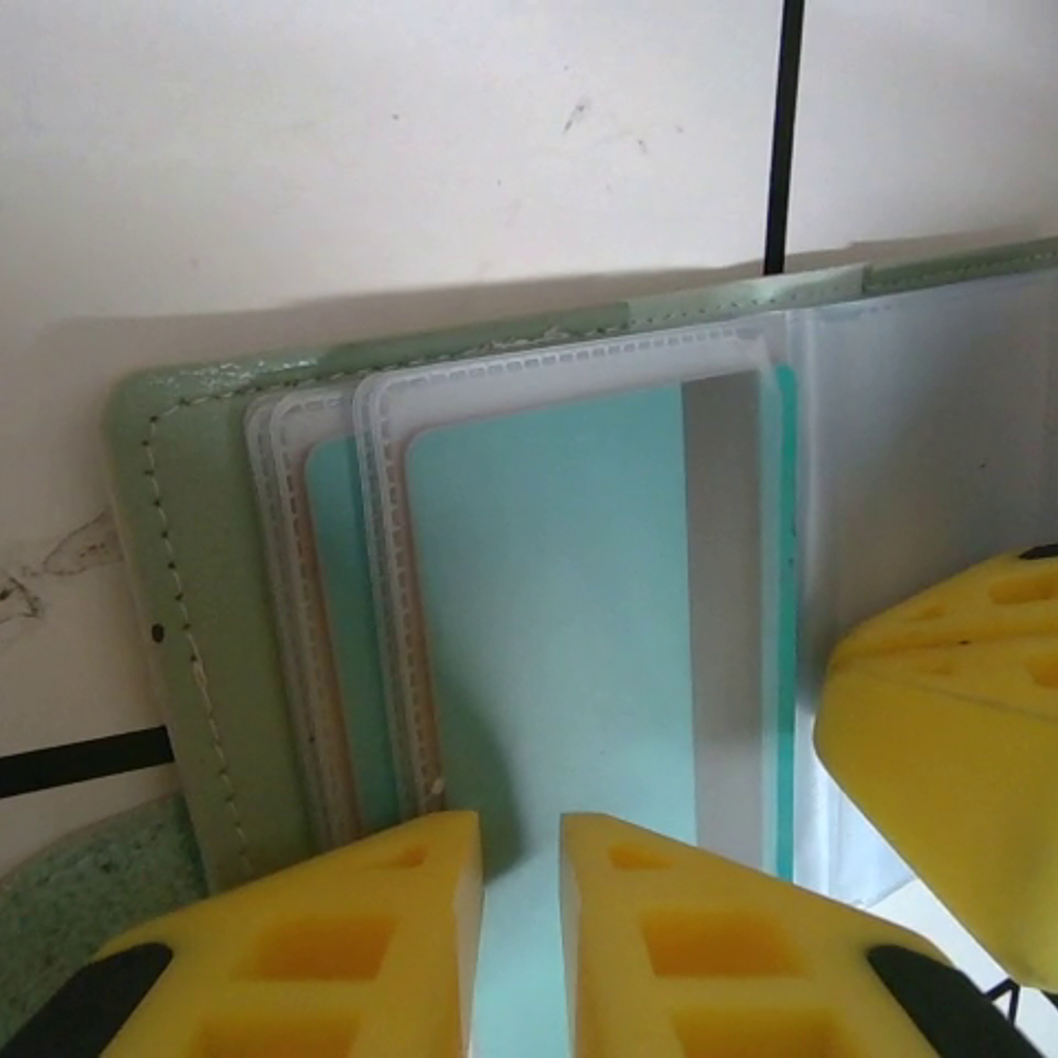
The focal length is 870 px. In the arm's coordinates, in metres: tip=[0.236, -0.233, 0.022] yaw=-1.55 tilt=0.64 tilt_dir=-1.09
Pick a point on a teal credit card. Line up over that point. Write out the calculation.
Teal credit card: at (534, 598)
Going straight down, the gripper lands at: (489, 826)
Error right in the image ≈ 0.006 m
Error up in the image ≈ 0.026 m
Image right, in the arm's axes = (cos(yaw), sin(yaw)) = (cos(-1.55), sin(-1.55)) = (0.021, -1.000)
Image up, in the arm's axes = (-sin(yaw), cos(yaw)) = (1.000, 0.021)
Move = error right * image right + error up * image up = 0.006 * (0.021, -1.000) + 0.026 * (1.000, 0.021) = (0.026, -0.005) m
Target = tip + move = (0.236, -0.233) + (0.026, -0.005) = (0.262, -0.238) m
Length of the move = sqrt(0.026^2 + (-0.005)^2) = 0.026 m
Lined up before the move (within 0.02 m)? 0.026 >= 0.02, so no
